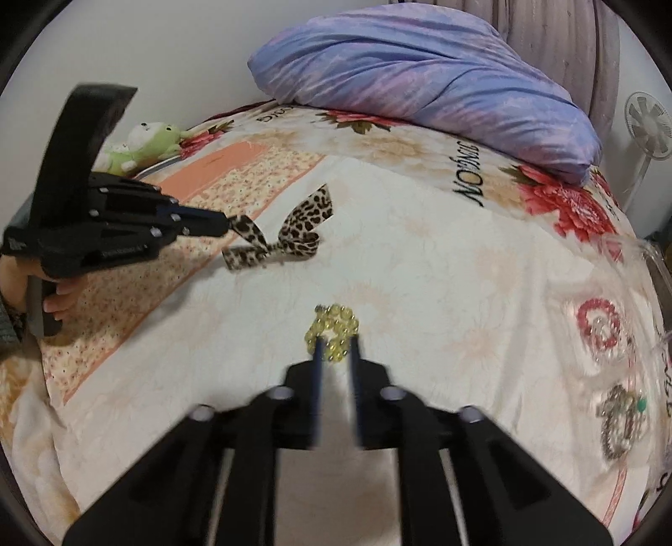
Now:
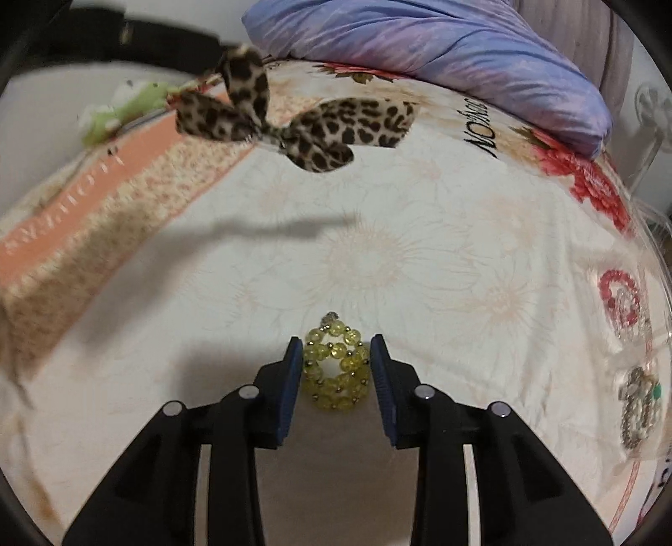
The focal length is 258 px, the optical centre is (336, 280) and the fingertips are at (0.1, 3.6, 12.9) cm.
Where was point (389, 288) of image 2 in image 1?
[381, 335]
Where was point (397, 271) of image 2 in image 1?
[388, 321]
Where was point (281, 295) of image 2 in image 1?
[294, 342]
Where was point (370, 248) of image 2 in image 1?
[366, 301]
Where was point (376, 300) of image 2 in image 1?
[369, 345]
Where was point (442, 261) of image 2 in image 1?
[426, 310]
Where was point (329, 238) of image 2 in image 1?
[332, 294]
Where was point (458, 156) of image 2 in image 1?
[446, 210]
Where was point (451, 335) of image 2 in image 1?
[431, 373]
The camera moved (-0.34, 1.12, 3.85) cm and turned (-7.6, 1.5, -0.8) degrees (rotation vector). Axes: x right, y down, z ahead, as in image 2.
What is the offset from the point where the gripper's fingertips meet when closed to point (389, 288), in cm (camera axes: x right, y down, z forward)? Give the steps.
In image 1: (381, 335)
Lens distortion: small
Without the rotation = (381, 335) rotated by (7.6, -1.5, 0.8) degrees = (373, 300)
Shift in x = 373 - 389 = -16 px
Pixels from centre = 373 - 336 = 37 px
Depth = (focal length × move right - pixels from centre × move ahead) / shift = (258 × (-0.34) - 37 × 3.85) / (-16) = (-87.72 - 142.45) / (-16) = -230.17 / (-16) = 14.4 cm
Right of the camera = (x - centre x) × depth / focal length = (389 - 336) × 14.4 / 258 = 3.0 cm
Down from the camera = (y - centre y) × depth / focal length = (288 - 280) × 14.4 / 258 = 0.4 cm
Offset = (right, down, depth) - fingertips = (3.0, 0.4, 14.4) - (0.1, 3.6, 12.9) = (2.9, -3.2, 1.5) cm
If I closed now, would that point be between the fingertips? no
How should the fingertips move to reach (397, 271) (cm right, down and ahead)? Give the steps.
In image 1: (388, 321)
Lens distortion: small
Without the rotation = (388, 321) rotated by (7.6, -1.5, 0.8) degrees = (380, 287)
Shift in x = 380 - 397 = -17 px
Pixels from centre = 380 - 336 = 44 px
Depth = (focal length × move right - pixels from centre × move ahead) / shift = (258 × (-0.34) - 44 × 3.85) / (-17) = (-87.72 - 169.4) / (-17) = -257.12 / (-17) = 15.1 cm
Right of the camera = (x - centre x) × depth / focal length = (397 - 336) × 15.1 / 258 = 3.6 cm
Down from the camera = (y - centre y) × depth / focal length = (271 - 280) × 15.1 / 258 = -0.5 cm
Offset = (right, down, depth) - fingertips = (3.6, -0.5, 15.1) - (0.1, 3.6, 12.9) = (3.5, -4.1, 2.2) cm
If I closed now, would that point be between the fingertips? no
